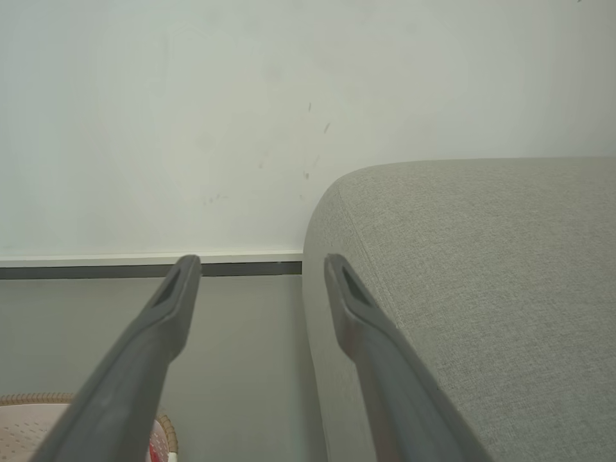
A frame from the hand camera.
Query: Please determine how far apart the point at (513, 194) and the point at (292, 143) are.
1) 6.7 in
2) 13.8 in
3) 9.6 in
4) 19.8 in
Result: 2
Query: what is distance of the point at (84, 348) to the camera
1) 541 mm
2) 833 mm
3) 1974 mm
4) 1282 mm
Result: 1
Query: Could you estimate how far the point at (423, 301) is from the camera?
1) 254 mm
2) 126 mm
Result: 1
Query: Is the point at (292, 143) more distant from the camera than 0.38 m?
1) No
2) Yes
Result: 2
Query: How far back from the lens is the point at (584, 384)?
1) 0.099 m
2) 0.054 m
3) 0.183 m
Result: 3
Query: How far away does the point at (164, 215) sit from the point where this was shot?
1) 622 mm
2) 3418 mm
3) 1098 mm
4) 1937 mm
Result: 1
